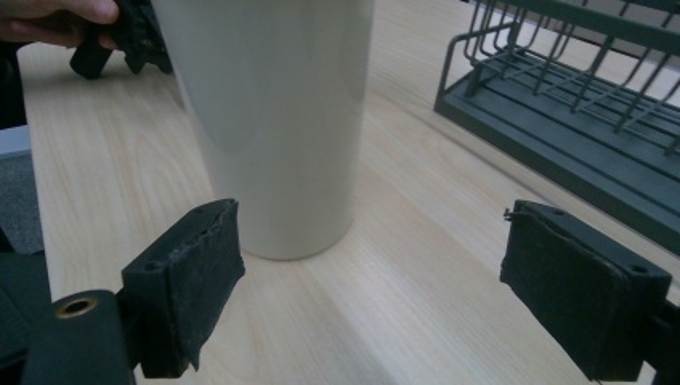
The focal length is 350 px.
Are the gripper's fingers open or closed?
The gripper's fingers are open.
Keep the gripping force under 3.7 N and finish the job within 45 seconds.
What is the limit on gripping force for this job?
Under 3.7 N.
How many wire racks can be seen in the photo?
There is one wire rack.
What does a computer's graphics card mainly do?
It produces the images that are shown on the screen.
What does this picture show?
A pale, tapered container stands on a light wood-grain table between two black gripper fingers, with a dark wire rack on the right and part of a hand at the top left.
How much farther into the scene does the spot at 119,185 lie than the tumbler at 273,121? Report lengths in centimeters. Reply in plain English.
The spot at 119,185 is 9.5 cm farther back.
